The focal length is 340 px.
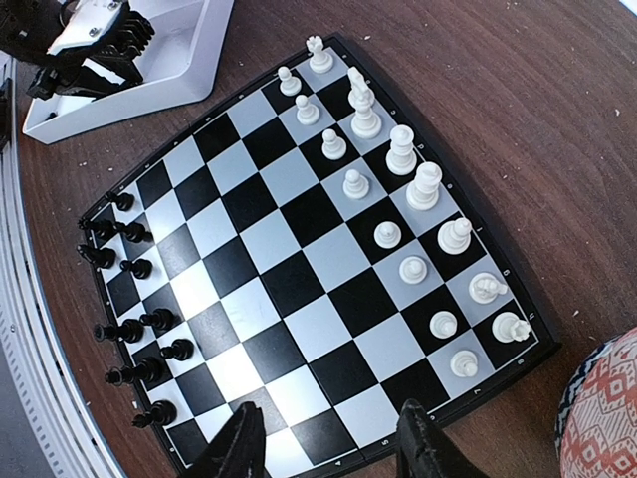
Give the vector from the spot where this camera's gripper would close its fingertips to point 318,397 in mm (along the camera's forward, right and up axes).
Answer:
(98, -5, -43)

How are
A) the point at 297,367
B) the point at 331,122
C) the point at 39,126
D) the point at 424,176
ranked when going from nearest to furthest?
the point at 424,176
the point at 297,367
the point at 331,122
the point at 39,126

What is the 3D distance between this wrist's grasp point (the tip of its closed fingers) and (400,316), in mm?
107

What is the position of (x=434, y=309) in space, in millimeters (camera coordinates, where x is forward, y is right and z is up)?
(187, 64, -42)

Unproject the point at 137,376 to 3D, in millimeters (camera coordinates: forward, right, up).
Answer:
(195, -128, -97)

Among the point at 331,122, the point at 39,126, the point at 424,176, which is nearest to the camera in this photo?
the point at 424,176

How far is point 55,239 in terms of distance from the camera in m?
0.285

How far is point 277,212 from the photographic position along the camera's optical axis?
0.713 feet

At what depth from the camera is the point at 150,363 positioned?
21.0cm

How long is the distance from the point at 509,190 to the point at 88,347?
37.5 centimetres

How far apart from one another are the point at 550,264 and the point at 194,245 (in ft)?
0.805

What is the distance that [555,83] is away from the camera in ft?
0.692

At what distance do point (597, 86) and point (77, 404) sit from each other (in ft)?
1.847

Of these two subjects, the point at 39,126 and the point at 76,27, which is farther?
the point at 39,126

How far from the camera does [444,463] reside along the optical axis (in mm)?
58

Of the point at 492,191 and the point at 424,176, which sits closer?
the point at 424,176

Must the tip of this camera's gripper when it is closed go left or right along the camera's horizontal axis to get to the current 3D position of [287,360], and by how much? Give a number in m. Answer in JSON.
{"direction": "left", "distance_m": 0.024}

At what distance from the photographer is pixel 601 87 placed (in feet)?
0.660

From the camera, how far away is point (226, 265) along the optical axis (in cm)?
21.8

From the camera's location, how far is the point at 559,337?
0.167 m

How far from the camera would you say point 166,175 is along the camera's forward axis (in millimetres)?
244

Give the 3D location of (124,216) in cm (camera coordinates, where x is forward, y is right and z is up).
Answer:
(24.6, -16.4, 1.6)

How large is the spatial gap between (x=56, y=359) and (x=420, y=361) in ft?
1.158

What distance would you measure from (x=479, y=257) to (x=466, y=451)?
130 mm

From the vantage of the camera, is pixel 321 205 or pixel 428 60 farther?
pixel 428 60

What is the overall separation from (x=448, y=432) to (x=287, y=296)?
139 millimetres

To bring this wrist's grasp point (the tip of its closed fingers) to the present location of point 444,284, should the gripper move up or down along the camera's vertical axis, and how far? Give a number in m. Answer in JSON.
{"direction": "up", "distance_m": 0.027}
